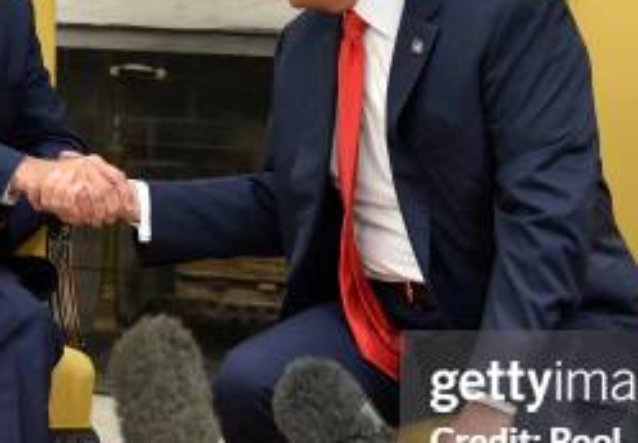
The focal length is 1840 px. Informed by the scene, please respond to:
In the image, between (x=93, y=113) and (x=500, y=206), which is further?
(x=93, y=113)

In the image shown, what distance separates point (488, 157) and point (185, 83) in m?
2.28

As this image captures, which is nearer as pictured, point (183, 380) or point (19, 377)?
point (183, 380)

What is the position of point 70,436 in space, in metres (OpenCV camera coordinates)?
(-0.40, 0.35, 2.96)

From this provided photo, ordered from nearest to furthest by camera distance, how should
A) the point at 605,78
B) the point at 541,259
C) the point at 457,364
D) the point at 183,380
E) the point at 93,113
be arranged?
the point at 183,380 → the point at 457,364 → the point at 541,259 → the point at 605,78 → the point at 93,113

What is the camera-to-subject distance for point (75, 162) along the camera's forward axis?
2796mm

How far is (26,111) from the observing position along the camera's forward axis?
3187mm

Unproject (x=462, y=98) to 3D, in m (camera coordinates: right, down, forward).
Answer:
(0.20, -0.17, 2.57)

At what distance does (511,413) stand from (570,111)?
1.40m

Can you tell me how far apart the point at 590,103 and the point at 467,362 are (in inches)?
47.3

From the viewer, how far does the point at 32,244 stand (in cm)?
324

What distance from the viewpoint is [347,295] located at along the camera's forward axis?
268 cm

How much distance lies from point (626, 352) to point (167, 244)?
1.27 m

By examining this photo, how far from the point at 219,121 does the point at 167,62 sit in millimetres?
212

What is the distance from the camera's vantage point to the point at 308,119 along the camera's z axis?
268 cm

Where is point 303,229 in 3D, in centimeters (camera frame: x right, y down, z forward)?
(-2, 1, 267)

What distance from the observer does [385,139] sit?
8.63ft

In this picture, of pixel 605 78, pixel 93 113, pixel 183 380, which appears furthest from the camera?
pixel 93 113

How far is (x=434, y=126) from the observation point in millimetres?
2587

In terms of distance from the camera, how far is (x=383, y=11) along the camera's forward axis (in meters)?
2.63

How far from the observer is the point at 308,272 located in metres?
2.72

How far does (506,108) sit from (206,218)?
0.47m
